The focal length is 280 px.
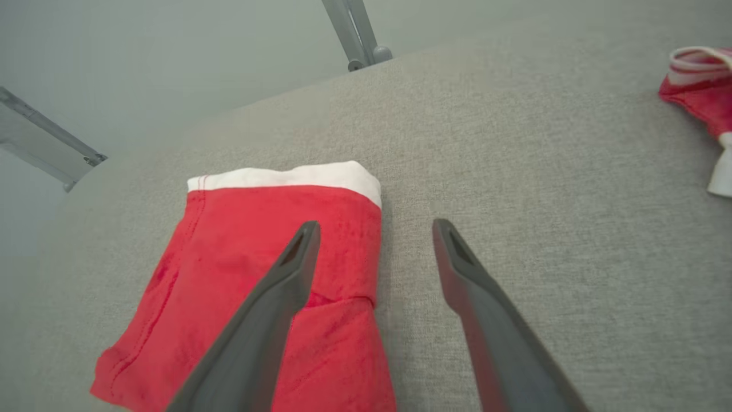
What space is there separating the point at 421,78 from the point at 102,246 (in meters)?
0.388

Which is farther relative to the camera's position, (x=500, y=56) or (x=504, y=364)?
(x=500, y=56)

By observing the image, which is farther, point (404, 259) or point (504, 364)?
point (404, 259)

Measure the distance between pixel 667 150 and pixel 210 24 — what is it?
693 millimetres

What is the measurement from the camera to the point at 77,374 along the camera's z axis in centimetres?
22.4

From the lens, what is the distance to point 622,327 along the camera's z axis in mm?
121

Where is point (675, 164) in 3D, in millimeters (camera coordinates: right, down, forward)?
(173, -23, 146)

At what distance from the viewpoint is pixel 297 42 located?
0.567 meters

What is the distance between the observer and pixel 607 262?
0.443ft

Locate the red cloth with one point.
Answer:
[240, 269]

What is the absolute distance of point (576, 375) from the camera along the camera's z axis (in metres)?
0.119

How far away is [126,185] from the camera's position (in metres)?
0.369

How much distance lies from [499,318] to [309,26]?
61.8 cm

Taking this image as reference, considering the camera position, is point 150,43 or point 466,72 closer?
point 466,72

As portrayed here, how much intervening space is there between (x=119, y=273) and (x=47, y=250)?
227mm

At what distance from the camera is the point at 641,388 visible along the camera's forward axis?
0.109 metres

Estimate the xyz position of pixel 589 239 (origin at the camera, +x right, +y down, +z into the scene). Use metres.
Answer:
(0.118, 0.018, 0.143)

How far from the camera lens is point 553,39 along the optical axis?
22.7 cm
